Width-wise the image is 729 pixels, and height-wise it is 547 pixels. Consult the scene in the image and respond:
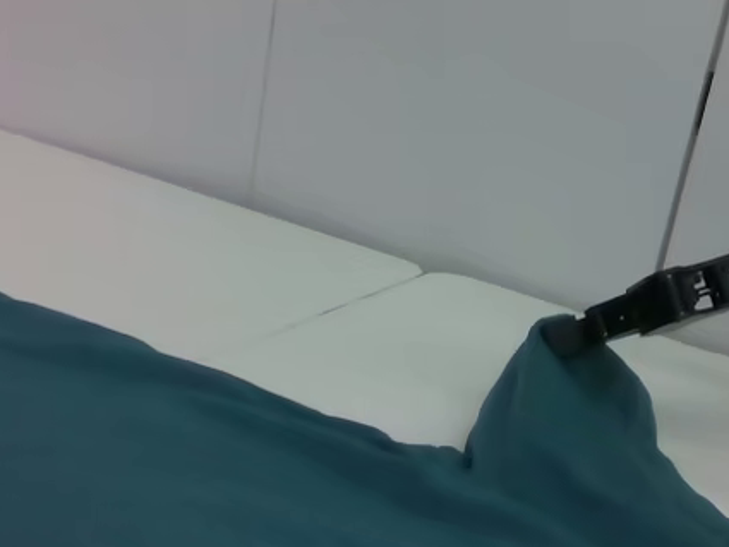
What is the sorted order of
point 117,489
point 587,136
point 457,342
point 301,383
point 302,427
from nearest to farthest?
point 117,489, point 302,427, point 301,383, point 457,342, point 587,136

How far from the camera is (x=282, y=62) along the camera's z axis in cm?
93.1

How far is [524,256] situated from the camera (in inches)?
33.69

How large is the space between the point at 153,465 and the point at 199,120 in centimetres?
55.3

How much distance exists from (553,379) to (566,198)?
30.5 cm

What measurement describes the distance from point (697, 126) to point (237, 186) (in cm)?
41.8

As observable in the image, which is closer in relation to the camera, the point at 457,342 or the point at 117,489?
the point at 117,489

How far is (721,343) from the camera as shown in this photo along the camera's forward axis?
794mm

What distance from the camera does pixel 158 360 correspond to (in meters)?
0.58

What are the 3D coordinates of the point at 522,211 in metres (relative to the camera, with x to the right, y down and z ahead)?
(0.129, -0.051, 0.849)

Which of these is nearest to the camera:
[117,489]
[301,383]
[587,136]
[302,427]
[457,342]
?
[117,489]

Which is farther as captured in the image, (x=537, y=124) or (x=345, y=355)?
(x=537, y=124)

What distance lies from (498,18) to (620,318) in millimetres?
364

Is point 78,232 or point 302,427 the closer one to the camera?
point 302,427

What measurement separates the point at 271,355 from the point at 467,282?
26.4cm

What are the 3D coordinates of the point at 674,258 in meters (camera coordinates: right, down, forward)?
(0.239, -0.012, 0.800)

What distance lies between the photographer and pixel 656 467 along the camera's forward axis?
0.52m

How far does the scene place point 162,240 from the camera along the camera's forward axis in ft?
2.71

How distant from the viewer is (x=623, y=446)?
1.703 ft

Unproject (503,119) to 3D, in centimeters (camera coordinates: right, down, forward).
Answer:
(11.2, -12.5, 84.3)

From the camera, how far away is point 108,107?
1.03 meters

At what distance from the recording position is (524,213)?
84.9 cm

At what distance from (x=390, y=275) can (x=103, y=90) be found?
376 millimetres
